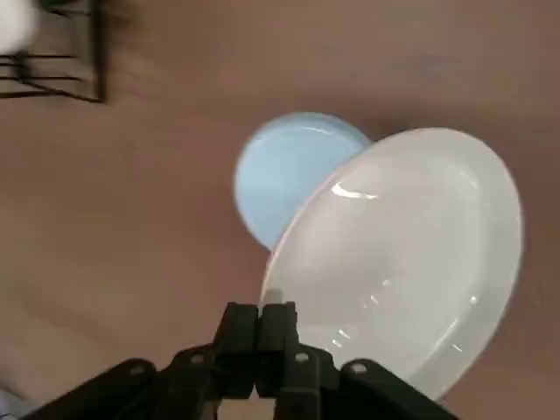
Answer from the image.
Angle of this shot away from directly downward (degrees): 29 deg
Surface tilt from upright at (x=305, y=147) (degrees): 88 deg
